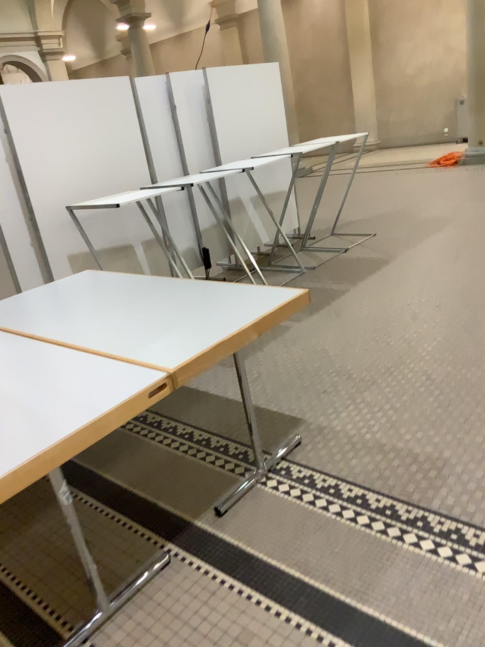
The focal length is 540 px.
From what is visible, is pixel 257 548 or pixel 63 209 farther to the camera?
pixel 63 209

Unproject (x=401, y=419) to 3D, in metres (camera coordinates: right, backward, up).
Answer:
(0.78, -2.60, -0.50)

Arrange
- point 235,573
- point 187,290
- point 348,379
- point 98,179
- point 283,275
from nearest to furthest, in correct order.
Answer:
point 235,573, point 187,290, point 348,379, point 98,179, point 283,275

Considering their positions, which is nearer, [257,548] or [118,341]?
[257,548]

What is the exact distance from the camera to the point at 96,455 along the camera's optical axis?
2.73 m

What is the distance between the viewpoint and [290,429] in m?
2.68

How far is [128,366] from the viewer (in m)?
1.89

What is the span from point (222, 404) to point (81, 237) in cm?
188

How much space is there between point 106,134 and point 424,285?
2804 mm

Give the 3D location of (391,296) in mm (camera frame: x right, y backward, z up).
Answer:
(1158, -4145, 160)

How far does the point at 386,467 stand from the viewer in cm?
229

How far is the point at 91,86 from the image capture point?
4.14 meters

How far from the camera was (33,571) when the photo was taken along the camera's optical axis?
2.05m

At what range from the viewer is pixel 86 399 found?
5.64 feet

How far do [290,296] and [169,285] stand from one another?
70 centimetres

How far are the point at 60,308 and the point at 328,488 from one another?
5.03 feet

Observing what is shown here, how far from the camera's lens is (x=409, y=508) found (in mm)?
2041

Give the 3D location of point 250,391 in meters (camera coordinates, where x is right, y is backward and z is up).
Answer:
(0.05, -3.08, -0.43)

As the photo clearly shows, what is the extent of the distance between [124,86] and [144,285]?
2377mm

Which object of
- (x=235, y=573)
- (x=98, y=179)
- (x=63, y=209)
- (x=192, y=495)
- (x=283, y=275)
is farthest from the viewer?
(x=283, y=275)

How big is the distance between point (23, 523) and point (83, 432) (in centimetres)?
105

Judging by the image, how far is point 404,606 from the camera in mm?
1642

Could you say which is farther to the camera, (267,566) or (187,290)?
(187,290)
